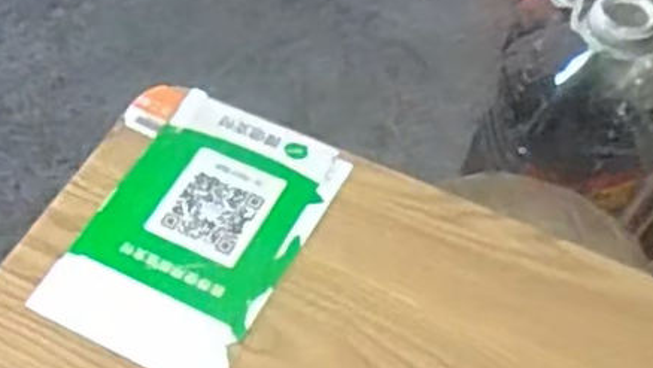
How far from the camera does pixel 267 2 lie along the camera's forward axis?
2045mm

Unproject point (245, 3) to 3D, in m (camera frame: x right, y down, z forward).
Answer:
(-0.175, -0.382, 2.037)

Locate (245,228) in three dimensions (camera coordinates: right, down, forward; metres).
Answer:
(-0.060, 0.033, 0.698)

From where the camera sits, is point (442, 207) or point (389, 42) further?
point (389, 42)

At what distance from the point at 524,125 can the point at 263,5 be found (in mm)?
801

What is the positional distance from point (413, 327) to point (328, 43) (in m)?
1.364

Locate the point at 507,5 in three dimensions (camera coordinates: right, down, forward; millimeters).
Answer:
(361, -361, 2020)

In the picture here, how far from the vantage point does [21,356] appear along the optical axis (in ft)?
1.997

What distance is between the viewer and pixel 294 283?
0.673m

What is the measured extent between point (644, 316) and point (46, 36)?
1.489 m

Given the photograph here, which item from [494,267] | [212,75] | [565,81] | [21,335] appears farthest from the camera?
[212,75]

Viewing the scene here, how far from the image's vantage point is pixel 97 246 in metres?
0.671

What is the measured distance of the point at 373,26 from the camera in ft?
6.626

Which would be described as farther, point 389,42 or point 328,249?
point 389,42

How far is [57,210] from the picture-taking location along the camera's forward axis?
69.2cm

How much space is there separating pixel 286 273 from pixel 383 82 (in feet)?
4.135

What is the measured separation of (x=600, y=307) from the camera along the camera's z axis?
2.239ft

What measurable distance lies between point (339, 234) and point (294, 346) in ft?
0.329

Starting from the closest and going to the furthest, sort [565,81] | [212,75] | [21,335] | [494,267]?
[21,335], [494,267], [565,81], [212,75]

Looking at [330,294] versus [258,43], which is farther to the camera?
[258,43]

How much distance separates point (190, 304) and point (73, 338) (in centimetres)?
8.4

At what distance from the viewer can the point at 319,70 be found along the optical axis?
1.911 m

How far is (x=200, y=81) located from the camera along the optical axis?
6.073 feet
